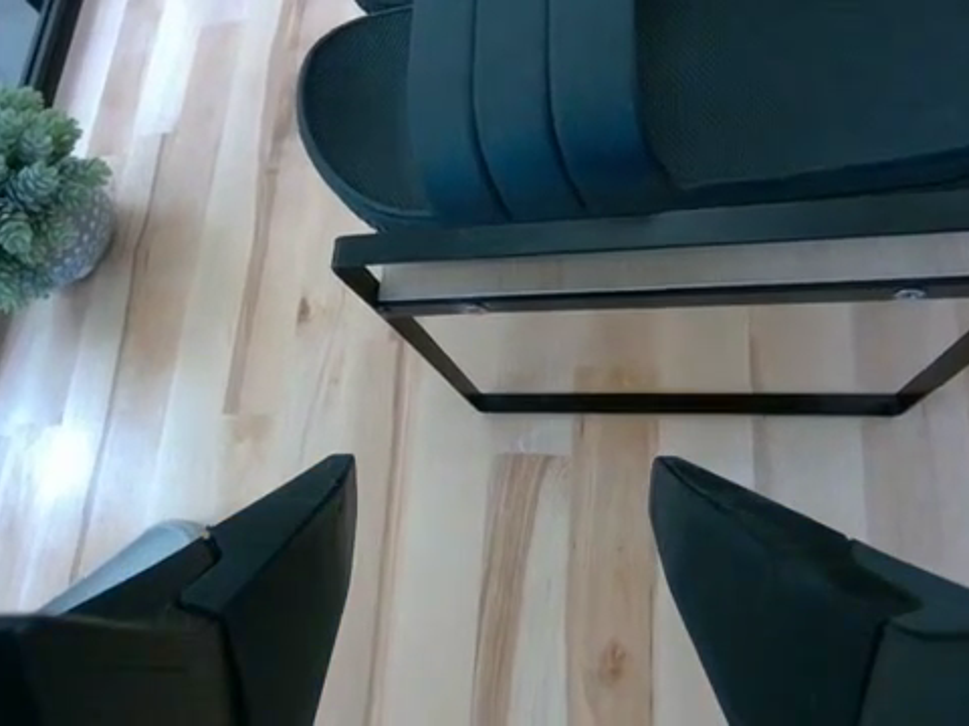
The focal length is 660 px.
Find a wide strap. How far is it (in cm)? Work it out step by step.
Position in the image: (513, 97)
Opposite edges: (477, 118), (551, 104)
Size in pixels = √((551 − 477)² + (118 − 104)²) = 75 px
Real size ≈ 2.0 cm
Distance from the camera = focal length × real size ÷ size in pixels = 660 × 2.0 ÷ 75 = 17.6 cm
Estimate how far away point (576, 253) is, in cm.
18.3
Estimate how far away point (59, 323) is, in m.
0.479
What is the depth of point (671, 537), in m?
0.098
